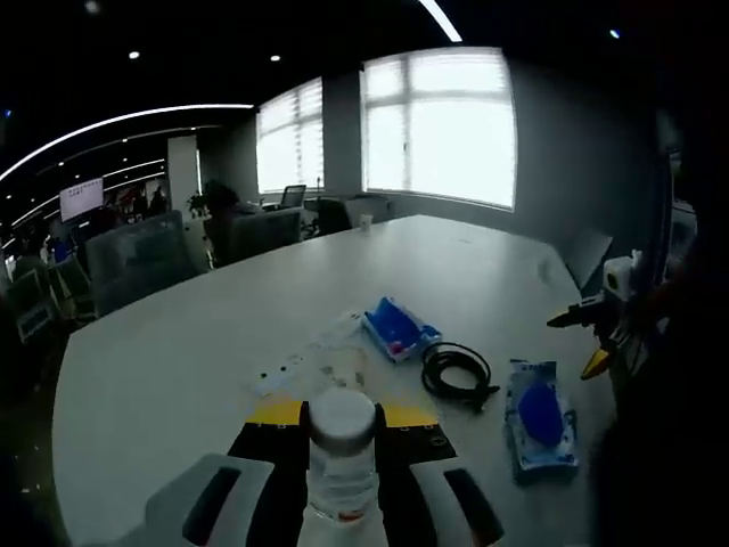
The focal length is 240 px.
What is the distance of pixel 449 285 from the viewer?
65.3 centimetres

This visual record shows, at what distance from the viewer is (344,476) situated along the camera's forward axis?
0.206 m

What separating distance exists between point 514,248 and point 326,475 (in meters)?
1.295

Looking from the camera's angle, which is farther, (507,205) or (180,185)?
(180,185)

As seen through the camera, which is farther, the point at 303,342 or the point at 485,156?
the point at 485,156

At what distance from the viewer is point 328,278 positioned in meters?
0.706

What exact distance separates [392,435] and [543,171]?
8.228ft

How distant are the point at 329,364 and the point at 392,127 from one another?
3013 mm

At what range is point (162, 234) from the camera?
0.738m

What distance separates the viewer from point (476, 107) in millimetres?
1694

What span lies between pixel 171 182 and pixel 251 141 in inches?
86.37

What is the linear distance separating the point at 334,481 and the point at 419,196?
269.8 cm

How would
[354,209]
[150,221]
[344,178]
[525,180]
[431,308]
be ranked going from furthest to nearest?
[344,178]
[525,180]
[354,209]
[150,221]
[431,308]

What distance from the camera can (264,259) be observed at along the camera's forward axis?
0.903m

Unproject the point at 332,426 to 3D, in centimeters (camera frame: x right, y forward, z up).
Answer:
(-0.8, 8.8, -5.6)

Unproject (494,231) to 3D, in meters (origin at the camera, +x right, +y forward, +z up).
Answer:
(0.970, 1.405, 0.400)

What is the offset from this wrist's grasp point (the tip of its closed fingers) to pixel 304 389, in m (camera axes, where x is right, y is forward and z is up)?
(-0.069, 0.212, -0.096)

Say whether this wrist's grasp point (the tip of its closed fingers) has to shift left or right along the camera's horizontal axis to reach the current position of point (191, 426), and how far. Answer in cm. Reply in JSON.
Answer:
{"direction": "left", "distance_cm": 22.7}

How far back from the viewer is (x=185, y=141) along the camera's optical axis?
13.293 ft

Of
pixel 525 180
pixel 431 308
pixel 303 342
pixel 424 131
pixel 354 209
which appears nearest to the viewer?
pixel 303 342

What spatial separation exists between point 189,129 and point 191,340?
21.133ft

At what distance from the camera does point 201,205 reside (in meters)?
2.744

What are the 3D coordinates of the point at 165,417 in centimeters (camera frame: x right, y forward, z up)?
(-28.7, 25.0, -19.5)

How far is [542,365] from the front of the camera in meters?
0.309

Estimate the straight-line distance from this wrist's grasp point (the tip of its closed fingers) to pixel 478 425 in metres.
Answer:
0.254

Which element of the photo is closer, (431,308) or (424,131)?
(431,308)

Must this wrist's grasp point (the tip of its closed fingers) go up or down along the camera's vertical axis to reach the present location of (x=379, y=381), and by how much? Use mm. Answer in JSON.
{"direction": "down", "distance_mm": 87}
